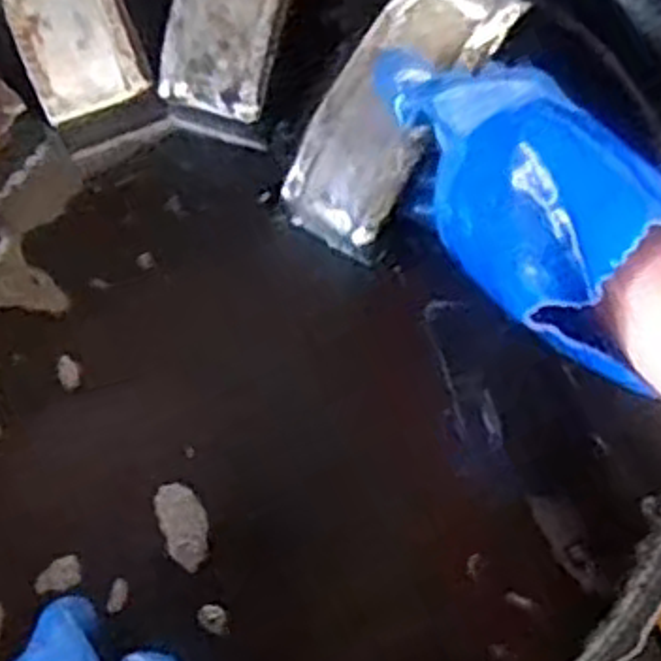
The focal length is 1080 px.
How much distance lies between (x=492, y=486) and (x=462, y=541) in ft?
0.13

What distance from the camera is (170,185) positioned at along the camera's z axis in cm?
62.7

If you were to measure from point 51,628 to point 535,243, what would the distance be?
265 millimetres

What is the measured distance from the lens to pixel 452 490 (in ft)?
2.17

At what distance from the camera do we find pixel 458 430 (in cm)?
65.8

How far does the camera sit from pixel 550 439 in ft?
2.31

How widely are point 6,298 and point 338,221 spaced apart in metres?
0.19

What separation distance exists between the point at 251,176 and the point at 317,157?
8.1 centimetres

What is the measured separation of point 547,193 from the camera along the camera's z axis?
0.44m

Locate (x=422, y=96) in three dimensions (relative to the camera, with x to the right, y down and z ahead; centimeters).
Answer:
(4.3, -10.8, 51.3)

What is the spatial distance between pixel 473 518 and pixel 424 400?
0.264 ft

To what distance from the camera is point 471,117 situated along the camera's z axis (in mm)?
489

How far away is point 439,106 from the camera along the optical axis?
0.50 metres

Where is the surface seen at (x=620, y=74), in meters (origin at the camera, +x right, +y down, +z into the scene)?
(0.164, -0.144, 0.626)

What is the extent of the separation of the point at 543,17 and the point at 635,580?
0.33 meters

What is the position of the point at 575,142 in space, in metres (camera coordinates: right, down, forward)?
(0.098, -0.075, 0.442)

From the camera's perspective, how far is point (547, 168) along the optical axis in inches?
17.44

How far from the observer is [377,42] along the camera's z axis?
55.8cm
